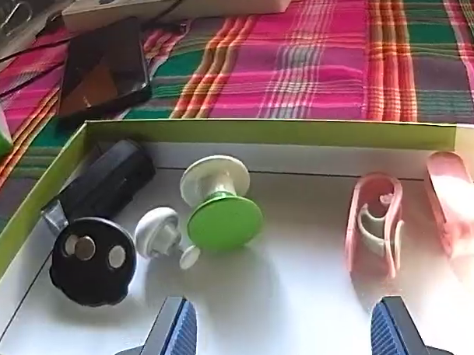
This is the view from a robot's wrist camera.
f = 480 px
Q: Say someone nudges the dark rectangular gadget straight toward the middle of the picture. Would it slide right or left?
A: right
Q: Would the black round disc be cut away before the middle if you cropped the photo bit by bit from its left side?
A: yes
